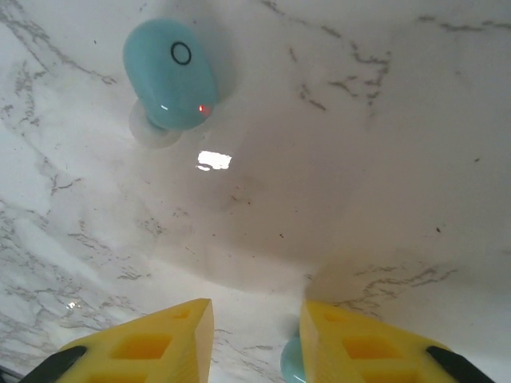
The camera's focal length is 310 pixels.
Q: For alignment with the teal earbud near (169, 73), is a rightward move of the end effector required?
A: Nope.
